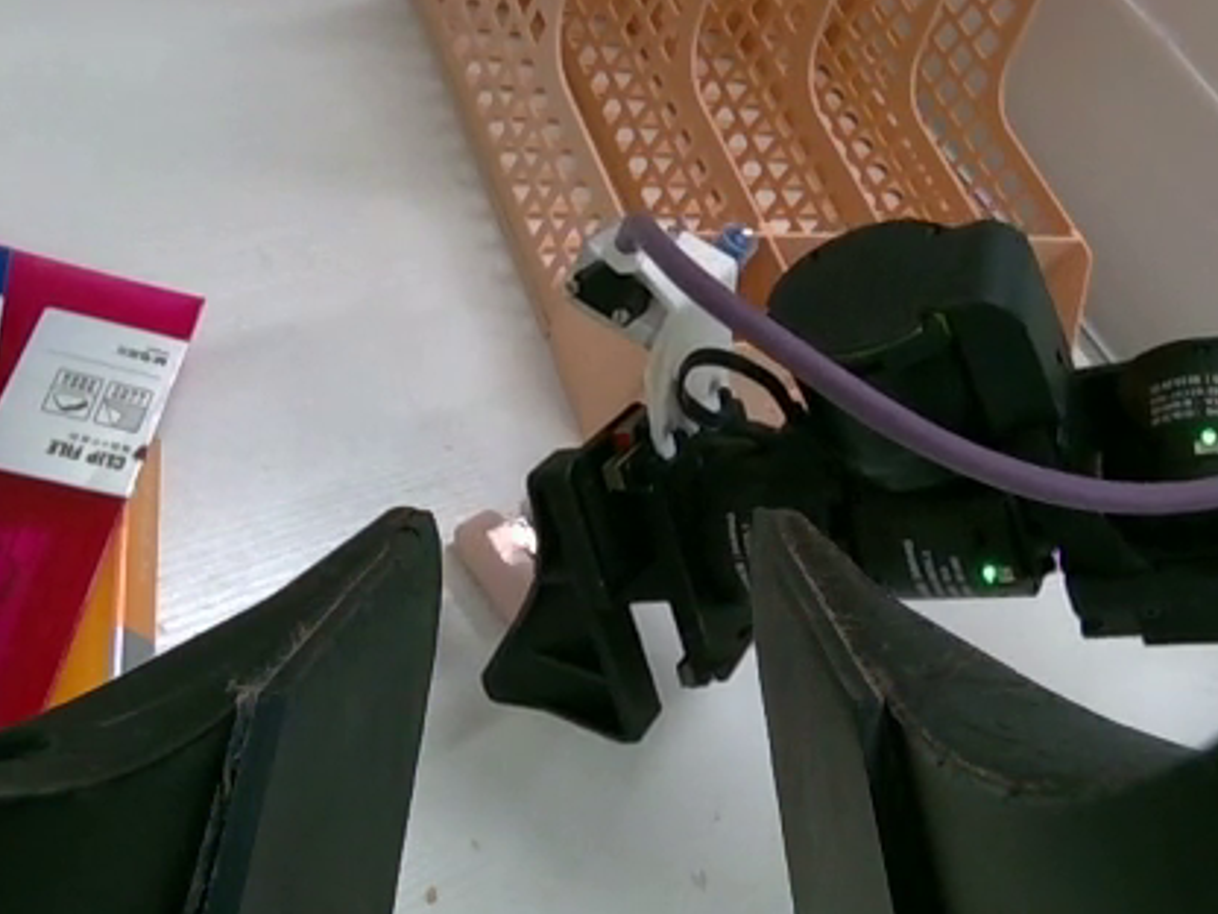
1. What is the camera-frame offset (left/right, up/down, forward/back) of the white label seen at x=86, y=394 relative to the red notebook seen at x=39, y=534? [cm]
0.2 right, 4.8 up, 3.0 forward
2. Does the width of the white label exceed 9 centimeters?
no
